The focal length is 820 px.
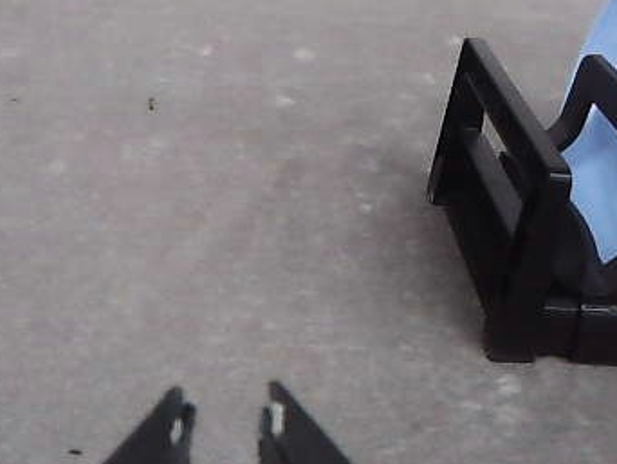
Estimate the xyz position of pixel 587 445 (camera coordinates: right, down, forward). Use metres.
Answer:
(0.091, 0.070, 0.284)

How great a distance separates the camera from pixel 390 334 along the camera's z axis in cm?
31.8

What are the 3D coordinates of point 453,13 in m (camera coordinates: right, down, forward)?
(0.110, -0.167, 0.638)

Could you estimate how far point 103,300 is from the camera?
0.31 m

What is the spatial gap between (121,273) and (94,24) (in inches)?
11.13

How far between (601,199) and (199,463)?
217 mm

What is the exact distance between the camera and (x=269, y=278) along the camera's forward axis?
0.34 m

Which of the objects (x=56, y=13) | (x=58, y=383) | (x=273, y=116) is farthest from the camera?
(x=56, y=13)

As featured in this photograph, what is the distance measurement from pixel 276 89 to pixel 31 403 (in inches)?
10.96

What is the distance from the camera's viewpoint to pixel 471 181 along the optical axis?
0.36 meters

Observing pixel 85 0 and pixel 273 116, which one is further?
pixel 85 0

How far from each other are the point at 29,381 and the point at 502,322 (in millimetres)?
169

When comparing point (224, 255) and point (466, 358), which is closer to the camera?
point (466, 358)

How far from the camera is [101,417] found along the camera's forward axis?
26.5cm

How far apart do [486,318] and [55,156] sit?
219 mm

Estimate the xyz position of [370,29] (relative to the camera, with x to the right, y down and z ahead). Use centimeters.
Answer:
(4.4, -14.5, 59.1)

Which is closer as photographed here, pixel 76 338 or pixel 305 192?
pixel 76 338

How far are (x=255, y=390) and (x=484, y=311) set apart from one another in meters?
0.10

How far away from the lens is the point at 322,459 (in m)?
0.10

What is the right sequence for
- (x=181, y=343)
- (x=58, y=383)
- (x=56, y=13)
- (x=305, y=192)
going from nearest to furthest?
1. (x=58, y=383)
2. (x=181, y=343)
3. (x=305, y=192)
4. (x=56, y=13)

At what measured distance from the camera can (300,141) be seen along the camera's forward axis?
440 millimetres

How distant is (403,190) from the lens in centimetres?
40.9

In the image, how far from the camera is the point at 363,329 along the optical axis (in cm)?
31.8
